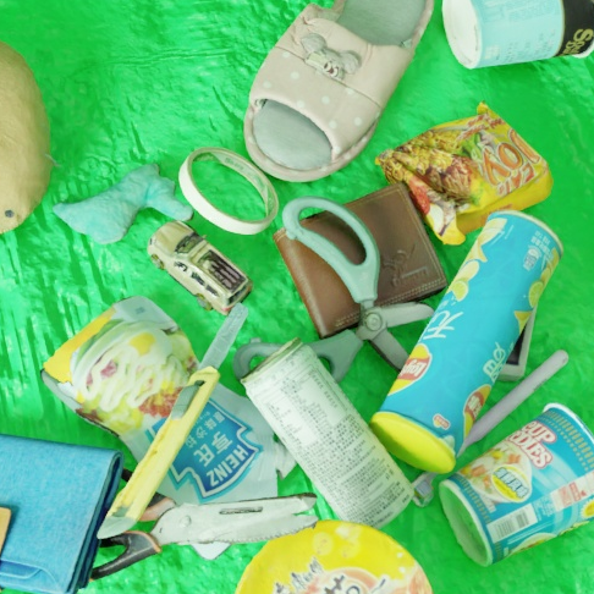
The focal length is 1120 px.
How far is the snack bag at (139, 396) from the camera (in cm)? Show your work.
Edge pixels: (128, 297), (195, 506)
Real size ~ 16.3 cm
Size in pixels = sqrt((195 - 128)**2 + (506 - 297)**2) = 219 px
Distance = focal length * real size / size in pixels = 1120 * 16.3 / 219 = 83.4 cm
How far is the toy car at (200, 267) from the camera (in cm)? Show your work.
Edge pixels: (156, 230), (240, 302)
Real size ~ 8.8 cm
Size in pixels = sqrt((240 - 156)**2 + (302 - 230)**2) = 111 px
Distance = focal length * real size / size in pixels = 1120 * 8.8 / 111 = 88.8 cm
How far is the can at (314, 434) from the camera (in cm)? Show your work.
Edge pixels: (266, 356), (388, 524)
Real size ~ 15.3 cm
Size in pixels = sqrt((388 - 266)**2 + (524 - 356)**2) = 208 px
Distance = focal length * real size / size in pixels = 1120 * 15.3 / 208 = 82.4 cm
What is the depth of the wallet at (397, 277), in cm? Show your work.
Edge pixels: (294, 285), (428, 232)
Real size ~ 11.9 cm
Size in pixels = sqrt((428 - 294)**2 + (285 - 232)**2) = 144 px
Distance = focal length * real size / size in pixels = 1120 * 11.9 / 144 = 92.6 cm
